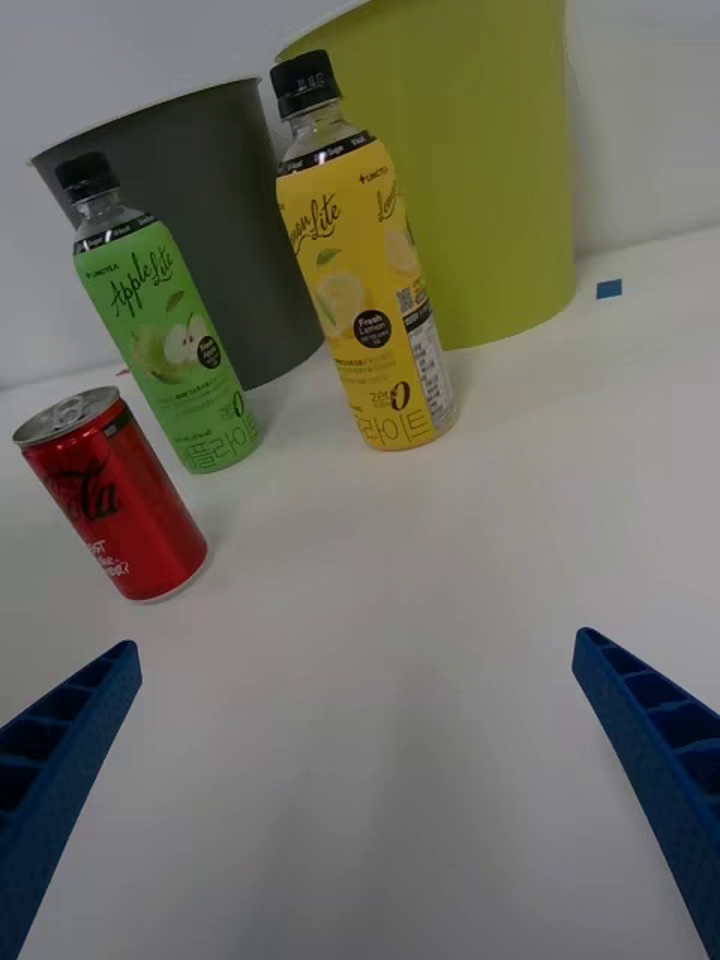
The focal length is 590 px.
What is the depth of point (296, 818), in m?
0.189
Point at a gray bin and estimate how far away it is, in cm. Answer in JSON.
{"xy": [227, 197], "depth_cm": 46.5}
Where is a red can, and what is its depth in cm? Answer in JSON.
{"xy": [113, 495], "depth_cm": 27.8}
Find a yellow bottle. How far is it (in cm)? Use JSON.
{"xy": [368, 281], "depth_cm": 30.5}
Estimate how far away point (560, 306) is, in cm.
46.5
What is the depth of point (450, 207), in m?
0.401
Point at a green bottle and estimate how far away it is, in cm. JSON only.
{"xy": [164, 341], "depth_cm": 37.1}
